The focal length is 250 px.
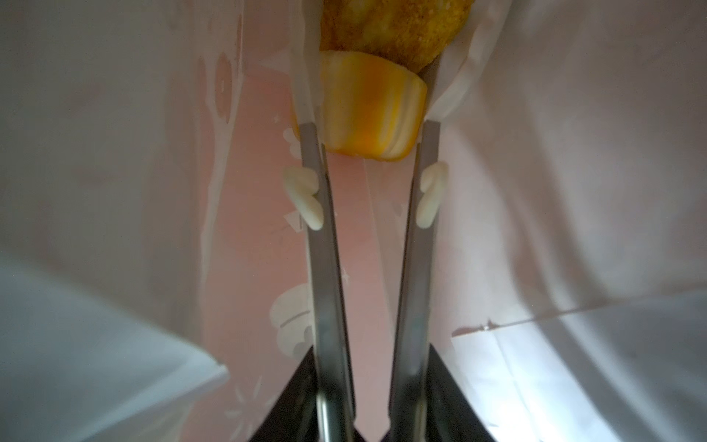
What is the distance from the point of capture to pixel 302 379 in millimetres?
76

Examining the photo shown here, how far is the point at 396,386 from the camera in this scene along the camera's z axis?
0.077m

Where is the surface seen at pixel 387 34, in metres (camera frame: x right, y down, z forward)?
(0.009, -0.087, 0.128)

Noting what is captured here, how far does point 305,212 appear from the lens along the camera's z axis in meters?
0.094

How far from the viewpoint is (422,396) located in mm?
75

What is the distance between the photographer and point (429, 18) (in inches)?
4.86

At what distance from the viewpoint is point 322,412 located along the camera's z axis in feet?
0.251

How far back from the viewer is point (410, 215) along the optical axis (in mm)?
97

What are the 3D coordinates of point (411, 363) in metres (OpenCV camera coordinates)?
(0.013, 0.045, 0.079)

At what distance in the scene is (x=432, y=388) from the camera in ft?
0.246
